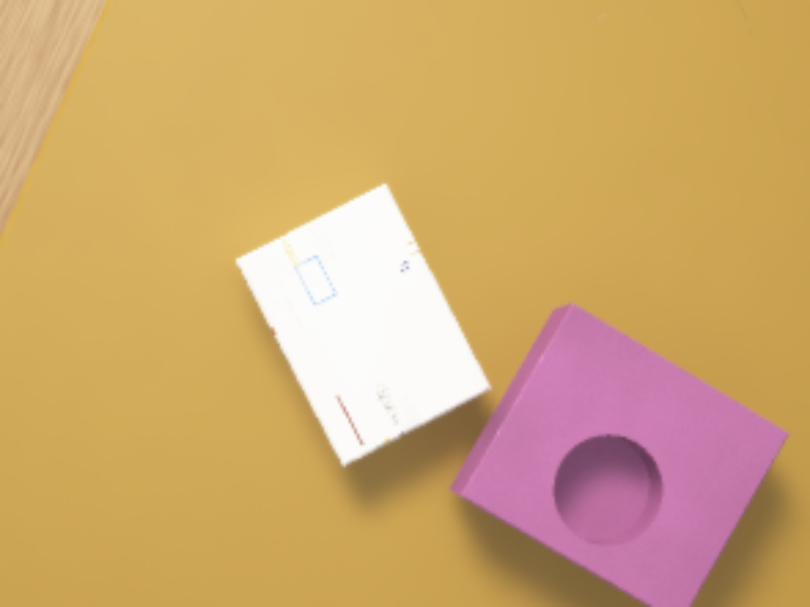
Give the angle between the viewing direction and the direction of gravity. 7 deg
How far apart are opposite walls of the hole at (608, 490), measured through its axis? 2.7 centimetres
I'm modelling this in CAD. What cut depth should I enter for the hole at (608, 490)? 1.1 centimetres
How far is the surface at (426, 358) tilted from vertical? 90 deg
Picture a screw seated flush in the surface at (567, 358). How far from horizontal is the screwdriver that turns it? 90 deg
